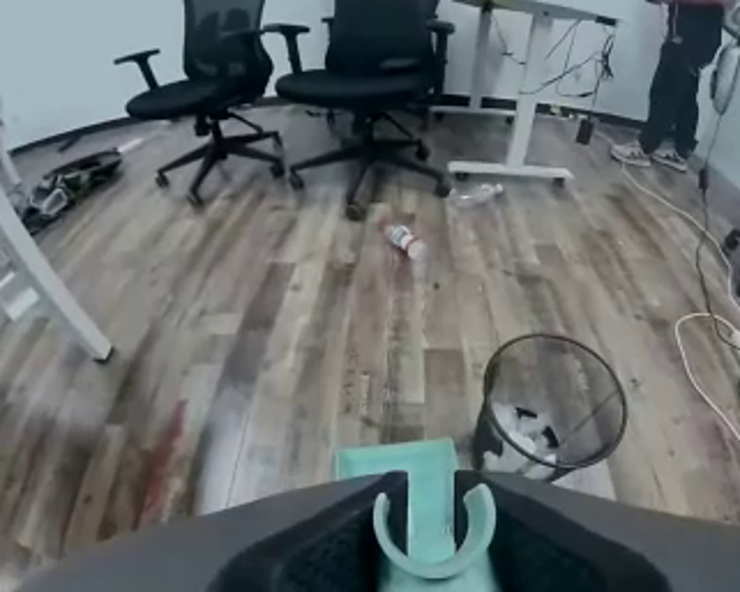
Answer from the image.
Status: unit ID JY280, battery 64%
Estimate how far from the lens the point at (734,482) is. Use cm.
~48.3 centimetres
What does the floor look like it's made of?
Wood or wood-look planks
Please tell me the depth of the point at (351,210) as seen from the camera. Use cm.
~123.1 centimetres
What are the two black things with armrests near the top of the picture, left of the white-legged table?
Office chairs
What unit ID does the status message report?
JY280
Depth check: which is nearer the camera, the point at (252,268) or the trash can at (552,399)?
The trash can at (552,399)
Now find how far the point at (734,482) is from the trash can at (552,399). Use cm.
~52.8 centimetres
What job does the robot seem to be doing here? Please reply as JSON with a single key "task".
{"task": "picking up litter from the floor"}
